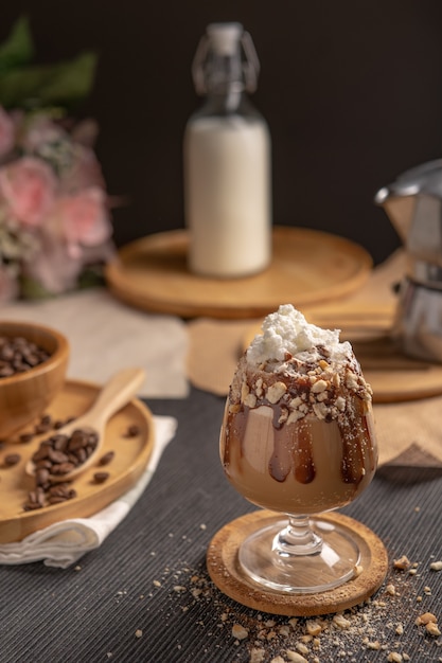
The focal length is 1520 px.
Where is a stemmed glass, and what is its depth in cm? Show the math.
Pixel: (298, 490)
Edge pixels: (296, 420), (304, 592)
Apparent size = √((304 - 296)² + (592 - 420)²) = 172 px
Physical size ≈ 9.5 cm
Depth = focal length · physical size / apparent size = 1520 · 9.5 / 172 = 84.0 cm
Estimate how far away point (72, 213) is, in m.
1.319
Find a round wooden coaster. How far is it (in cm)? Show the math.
Pixel: (294, 603)
Edge pixels: (207, 565), (385, 575)
Apparent size = √((385 - 207)² + (575 - 565)²) = 178 px
Physical size ≈ 10.1 cm
Depth = focal length · physical size / apparent size = 1520 · 10.1 / 178 = 86.2 cm
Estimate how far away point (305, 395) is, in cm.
82.0
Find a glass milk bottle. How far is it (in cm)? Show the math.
Pixel: (228, 161)
Edge pixels: (224, 23), (228, 278)
Apparent size = √((228 - 224)² + (278 - 23)²) = 255 px
Physical size ≈ 22.1 cm
Depth = focal length · physical size / apparent size = 1520 · 22.1 / 255 = 131.7 cm
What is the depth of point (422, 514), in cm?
93.7
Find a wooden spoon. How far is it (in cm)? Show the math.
Pixel: (99, 416)
Edge pixels: (49, 479), (137, 369)
Apparent size = √((137 - 49)² + (479 - 369)²) = 141 px
Physical size ≈ 9.6 cm
Depth = focal length · physical size / apparent size = 1520 · 9.6 / 141 = 103.5 cm
